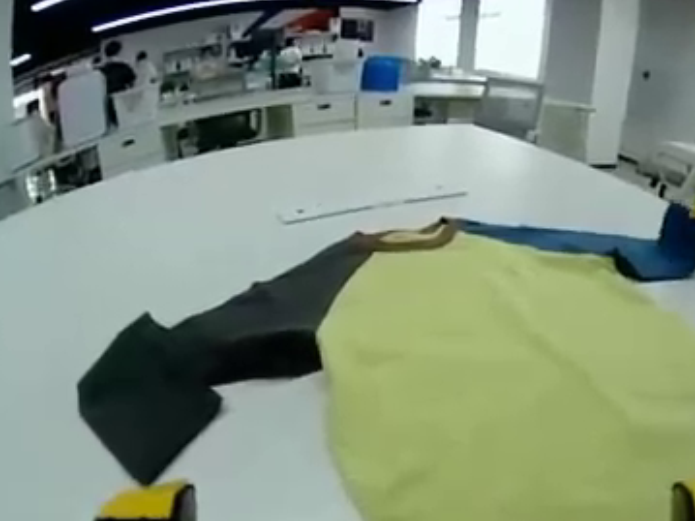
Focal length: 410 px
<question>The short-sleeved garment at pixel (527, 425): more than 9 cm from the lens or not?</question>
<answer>yes</answer>
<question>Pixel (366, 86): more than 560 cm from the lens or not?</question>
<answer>no</answer>
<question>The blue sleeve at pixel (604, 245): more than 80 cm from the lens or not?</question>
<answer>no</answer>
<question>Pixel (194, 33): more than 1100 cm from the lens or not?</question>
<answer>no</answer>
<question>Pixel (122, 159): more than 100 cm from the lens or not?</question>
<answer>yes</answer>
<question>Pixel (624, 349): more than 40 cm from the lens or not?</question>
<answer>no</answer>
